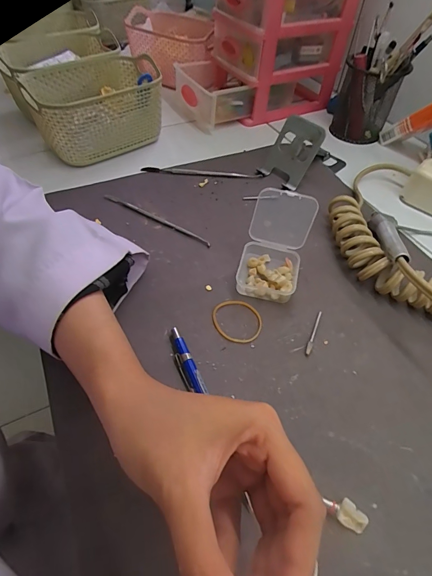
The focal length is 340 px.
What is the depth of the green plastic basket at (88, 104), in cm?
47.1
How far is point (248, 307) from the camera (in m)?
0.30
